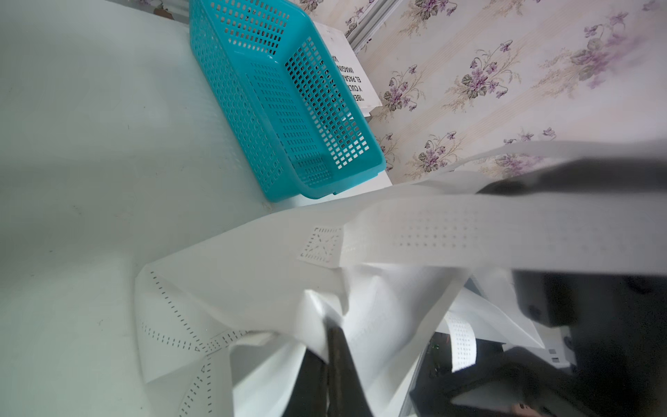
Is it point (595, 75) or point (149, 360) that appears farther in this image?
point (595, 75)

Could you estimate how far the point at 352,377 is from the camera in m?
0.07

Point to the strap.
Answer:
(469,234)

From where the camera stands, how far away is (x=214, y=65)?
329 millimetres

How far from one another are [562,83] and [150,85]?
0.79m

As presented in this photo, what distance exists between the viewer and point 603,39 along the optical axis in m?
0.47

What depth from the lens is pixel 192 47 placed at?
1.170ft

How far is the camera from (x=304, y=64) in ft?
1.63

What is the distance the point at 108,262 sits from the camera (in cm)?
21.3

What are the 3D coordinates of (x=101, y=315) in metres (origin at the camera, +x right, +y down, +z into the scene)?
(-0.194, 0.088, 0.199)

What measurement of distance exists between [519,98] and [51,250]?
834mm

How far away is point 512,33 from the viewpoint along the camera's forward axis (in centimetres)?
54.4

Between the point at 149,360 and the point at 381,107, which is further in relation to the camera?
the point at 381,107

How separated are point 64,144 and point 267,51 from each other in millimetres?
379

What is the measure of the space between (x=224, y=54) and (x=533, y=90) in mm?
668

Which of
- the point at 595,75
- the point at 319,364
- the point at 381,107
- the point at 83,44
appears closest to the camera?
the point at 319,364

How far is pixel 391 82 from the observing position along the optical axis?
719 millimetres

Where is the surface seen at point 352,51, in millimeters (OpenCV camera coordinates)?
(61, -384, 624)
